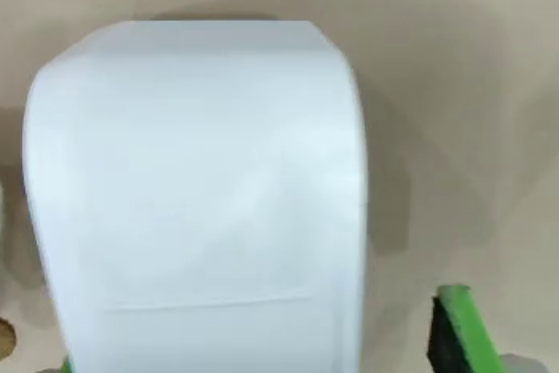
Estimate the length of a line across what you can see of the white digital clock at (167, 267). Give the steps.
Physical span: about 4.7 cm
Opposite edges: (47, 276), (364, 254)
Span in pixels = sqrt((364 - 47)^2 + (276 - 254)^2) = 318 px
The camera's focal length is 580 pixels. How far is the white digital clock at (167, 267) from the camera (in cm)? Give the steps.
Distance = focal length * physical span / span in pixels = 580 * 4.7 / 318 = 8.6 cm
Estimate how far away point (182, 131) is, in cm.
7.5
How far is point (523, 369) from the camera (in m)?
0.107
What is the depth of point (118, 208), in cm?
7.7
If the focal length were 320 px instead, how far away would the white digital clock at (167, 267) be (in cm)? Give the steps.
Distance = focal length * physical span / span in pixels = 320 * 4.7 / 318 = 4.7 cm
